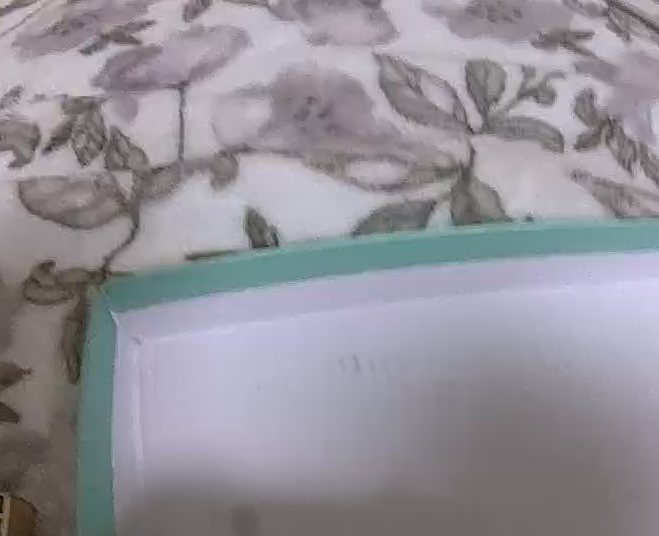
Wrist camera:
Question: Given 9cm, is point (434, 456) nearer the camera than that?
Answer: no

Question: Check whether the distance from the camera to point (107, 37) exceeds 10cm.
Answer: yes

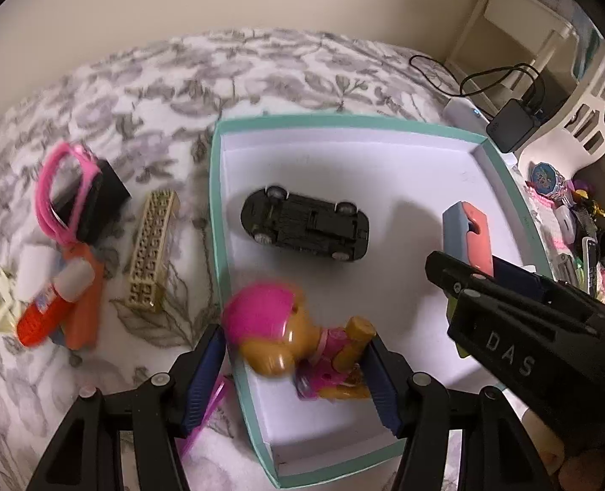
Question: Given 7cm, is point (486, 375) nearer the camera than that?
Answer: no

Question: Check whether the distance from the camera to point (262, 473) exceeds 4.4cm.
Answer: yes

